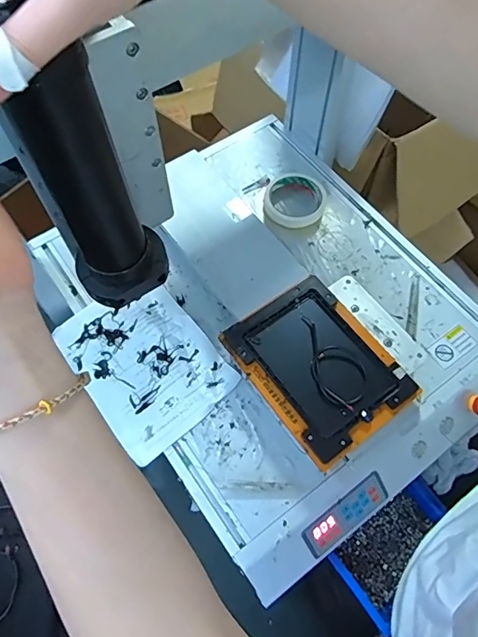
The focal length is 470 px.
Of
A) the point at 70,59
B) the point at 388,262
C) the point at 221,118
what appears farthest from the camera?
the point at 221,118

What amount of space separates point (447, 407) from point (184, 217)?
447 mm

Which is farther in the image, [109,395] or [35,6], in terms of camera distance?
[109,395]

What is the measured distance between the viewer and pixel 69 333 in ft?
2.098

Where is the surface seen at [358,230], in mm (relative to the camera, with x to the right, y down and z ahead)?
(183, -135, 722)

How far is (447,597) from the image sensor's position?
18.72 inches

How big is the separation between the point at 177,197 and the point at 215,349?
250 millimetres

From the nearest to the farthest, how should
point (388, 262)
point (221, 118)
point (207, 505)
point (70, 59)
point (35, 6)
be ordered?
1. point (35, 6)
2. point (70, 59)
3. point (207, 505)
4. point (388, 262)
5. point (221, 118)

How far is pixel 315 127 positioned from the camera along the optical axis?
78.6cm

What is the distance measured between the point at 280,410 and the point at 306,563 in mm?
178

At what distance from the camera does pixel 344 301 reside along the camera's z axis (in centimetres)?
61.2

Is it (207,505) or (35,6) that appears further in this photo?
(207,505)

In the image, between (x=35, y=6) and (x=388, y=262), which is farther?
(x=388, y=262)

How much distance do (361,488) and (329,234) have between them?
36.4 centimetres

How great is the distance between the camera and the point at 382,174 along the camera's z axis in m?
0.820

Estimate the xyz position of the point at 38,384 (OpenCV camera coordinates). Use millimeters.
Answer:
(-85, 28, 200)

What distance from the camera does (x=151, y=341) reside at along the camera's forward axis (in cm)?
62.4

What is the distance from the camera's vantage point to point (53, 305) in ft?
2.136

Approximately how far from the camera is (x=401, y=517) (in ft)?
2.214

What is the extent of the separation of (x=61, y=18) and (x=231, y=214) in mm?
506

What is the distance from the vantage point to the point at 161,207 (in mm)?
462

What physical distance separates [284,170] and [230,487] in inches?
19.88

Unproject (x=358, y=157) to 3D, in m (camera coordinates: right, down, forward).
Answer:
(0.204, -0.276, 0.804)
